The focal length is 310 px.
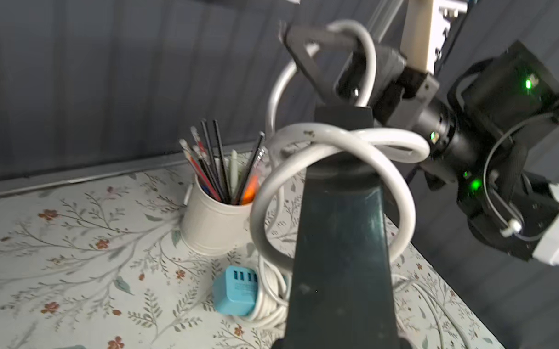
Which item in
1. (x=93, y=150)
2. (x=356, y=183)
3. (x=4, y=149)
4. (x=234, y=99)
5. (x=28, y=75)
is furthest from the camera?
(x=234, y=99)

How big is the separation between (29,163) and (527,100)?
0.618 m

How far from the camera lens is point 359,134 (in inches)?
4.87

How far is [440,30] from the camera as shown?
8.43 inches

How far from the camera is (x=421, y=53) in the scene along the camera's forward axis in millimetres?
221

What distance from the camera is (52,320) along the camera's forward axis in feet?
1.294

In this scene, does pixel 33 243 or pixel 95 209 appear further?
pixel 95 209

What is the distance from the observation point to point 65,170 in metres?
0.553

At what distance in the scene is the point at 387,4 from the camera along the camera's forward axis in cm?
68.2

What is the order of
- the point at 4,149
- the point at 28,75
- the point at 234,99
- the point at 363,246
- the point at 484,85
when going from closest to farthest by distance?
the point at 363,246 < the point at 484,85 < the point at 28,75 < the point at 4,149 < the point at 234,99

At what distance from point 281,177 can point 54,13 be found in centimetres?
41.0

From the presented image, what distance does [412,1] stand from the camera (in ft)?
0.730

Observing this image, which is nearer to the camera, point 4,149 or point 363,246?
point 363,246

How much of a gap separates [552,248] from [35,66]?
58.9 centimetres

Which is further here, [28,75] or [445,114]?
[28,75]

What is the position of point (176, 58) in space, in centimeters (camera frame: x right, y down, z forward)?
(-15.1, -16.7, 52.0)

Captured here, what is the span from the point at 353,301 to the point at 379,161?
51 millimetres

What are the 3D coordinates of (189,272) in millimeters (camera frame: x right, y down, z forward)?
(-125, 135, 485)

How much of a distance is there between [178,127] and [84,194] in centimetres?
18.0

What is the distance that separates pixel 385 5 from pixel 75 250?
717 millimetres

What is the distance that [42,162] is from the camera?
0.524 m

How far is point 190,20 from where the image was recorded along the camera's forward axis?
19.20 inches

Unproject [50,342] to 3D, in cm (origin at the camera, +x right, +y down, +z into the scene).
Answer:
(-23.7, 16.8, 38.1)
